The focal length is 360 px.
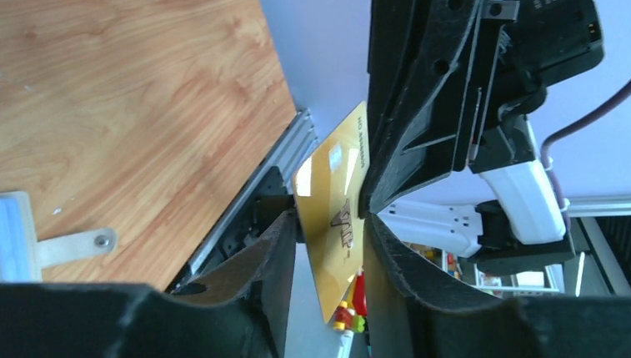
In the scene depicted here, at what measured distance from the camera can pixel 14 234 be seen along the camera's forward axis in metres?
0.263

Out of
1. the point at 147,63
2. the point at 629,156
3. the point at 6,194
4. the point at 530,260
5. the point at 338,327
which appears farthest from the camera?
the point at 338,327

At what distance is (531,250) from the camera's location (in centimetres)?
43.7

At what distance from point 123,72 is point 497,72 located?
1.142 feet

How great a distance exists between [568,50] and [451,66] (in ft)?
0.387

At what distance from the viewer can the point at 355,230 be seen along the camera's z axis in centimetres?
16.2

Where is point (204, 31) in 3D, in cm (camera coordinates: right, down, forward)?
(-14.9, -19.9, 49.0)

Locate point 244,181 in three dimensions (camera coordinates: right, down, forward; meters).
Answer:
(-0.106, 0.004, 0.551)

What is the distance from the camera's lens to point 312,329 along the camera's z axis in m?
0.727

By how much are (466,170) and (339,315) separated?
432mm

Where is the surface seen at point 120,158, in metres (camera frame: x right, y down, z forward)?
(-0.189, -0.020, 0.358)

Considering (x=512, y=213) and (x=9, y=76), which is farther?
(x=512, y=213)

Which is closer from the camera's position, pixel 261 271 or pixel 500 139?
pixel 261 271

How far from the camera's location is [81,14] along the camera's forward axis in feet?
1.086

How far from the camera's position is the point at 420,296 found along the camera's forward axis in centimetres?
6.8

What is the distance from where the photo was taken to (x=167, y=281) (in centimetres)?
40.1

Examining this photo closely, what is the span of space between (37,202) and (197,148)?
192 mm

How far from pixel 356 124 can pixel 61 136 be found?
284 mm

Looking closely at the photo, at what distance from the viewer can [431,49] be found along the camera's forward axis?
176mm

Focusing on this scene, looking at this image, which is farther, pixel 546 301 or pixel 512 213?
pixel 512 213

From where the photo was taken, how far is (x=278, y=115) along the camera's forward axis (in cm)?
67.2

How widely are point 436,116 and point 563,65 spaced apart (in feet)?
0.401

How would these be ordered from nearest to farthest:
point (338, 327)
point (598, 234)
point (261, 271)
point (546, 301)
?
point (546, 301), point (261, 271), point (338, 327), point (598, 234)
